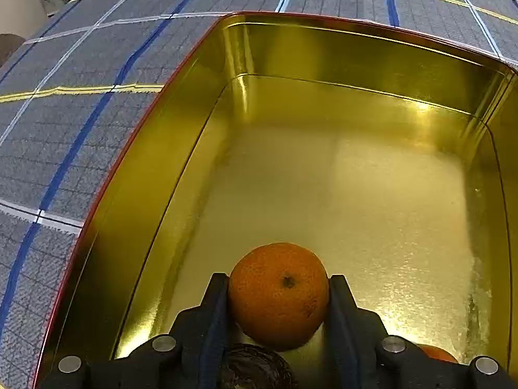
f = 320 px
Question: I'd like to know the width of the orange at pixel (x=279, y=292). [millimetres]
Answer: About 35 mm.

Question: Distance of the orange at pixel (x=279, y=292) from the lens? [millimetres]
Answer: About 102 mm.

